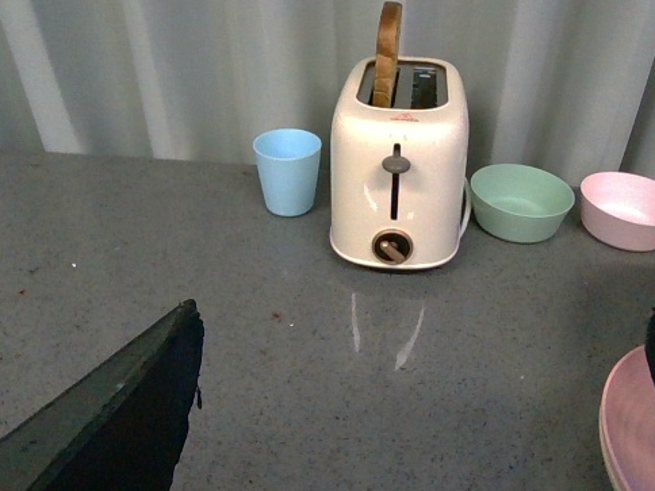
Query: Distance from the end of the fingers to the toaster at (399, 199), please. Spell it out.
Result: Three hundred ninety-nine millimetres
